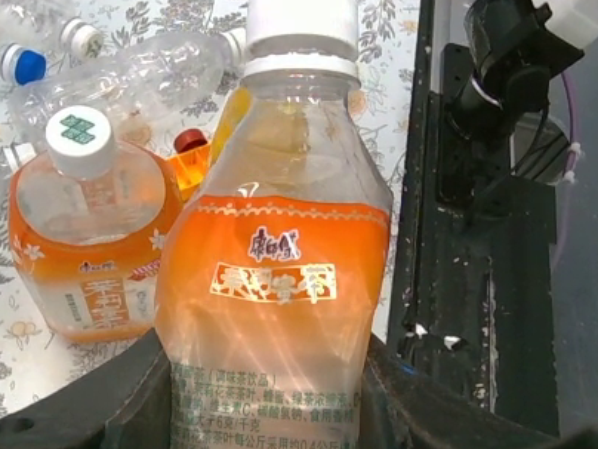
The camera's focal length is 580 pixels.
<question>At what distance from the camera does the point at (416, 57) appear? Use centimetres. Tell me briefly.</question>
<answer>The depth of the point at (416, 57) is 62.6 cm.</answer>
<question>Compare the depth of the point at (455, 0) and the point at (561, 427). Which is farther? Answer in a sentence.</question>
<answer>When the point at (455, 0) and the point at (561, 427) are compared by camera distance, the farther is the point at (455, 0).</answer>
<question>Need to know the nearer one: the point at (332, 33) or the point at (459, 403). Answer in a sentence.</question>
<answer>Of the two, the point at (332, 33) and the point at (459, 403), the one nearest the camera is the point at (459, 403).</answer>
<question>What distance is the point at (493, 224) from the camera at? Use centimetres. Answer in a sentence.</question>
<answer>The point at (493, 224) lies at roughly 53.2 cm from the camera.</answer>
